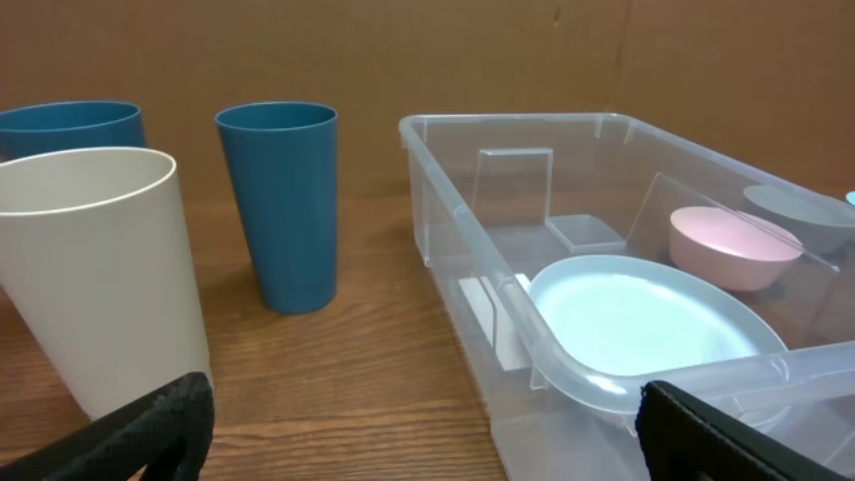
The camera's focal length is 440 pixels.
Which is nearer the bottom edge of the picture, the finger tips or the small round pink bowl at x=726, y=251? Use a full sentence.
The finger tips are nearer the bottom of the picture than the small round pink bowl at x=726, y=251.

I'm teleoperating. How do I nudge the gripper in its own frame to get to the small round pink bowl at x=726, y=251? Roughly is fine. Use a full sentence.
In the end effector's own frame, reaching the small round pink bowl at x=726, y=251 takes a move of 0.25 m to the right, 0.10 m down and 0.25 m forward.

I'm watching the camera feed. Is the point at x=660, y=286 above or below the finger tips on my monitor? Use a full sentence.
In the image, the point at x=660, y=286 is above the finger tips.

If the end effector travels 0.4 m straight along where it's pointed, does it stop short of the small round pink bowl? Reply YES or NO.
NO

